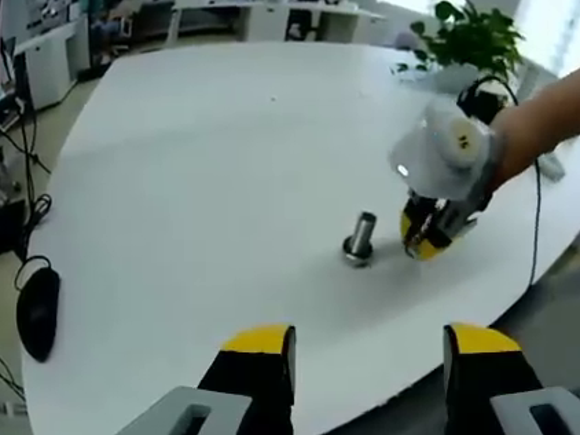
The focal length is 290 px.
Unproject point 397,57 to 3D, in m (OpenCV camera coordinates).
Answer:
(0.444, -0.711, 1.086)

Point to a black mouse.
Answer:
(41, 309)

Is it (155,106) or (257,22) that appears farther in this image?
(257,22)

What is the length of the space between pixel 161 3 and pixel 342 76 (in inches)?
202.22

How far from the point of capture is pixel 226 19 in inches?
168.50

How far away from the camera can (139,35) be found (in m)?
4.016

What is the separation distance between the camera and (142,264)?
0.307 metres

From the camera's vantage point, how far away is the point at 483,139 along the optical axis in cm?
17.0

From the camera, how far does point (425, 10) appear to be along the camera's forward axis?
270.2 cm

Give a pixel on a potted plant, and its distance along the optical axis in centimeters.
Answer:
[470,36], 66.6 centimeters

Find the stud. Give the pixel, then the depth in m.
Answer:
(359, 237), 0.301 m

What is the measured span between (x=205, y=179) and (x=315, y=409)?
12.82 inches

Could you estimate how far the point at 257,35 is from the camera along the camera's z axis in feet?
8.624

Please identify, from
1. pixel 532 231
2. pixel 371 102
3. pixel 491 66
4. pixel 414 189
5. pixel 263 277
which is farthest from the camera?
pixel 491 66

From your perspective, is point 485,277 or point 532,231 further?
point 532,231

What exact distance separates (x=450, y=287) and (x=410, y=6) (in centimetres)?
410.4

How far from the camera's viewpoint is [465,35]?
2.226 feet

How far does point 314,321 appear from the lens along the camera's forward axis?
27.7 centimetres

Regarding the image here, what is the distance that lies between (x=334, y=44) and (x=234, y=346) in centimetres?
127.5

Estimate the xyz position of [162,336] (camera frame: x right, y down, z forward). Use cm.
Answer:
(-13.2, 11.5, 25.4)
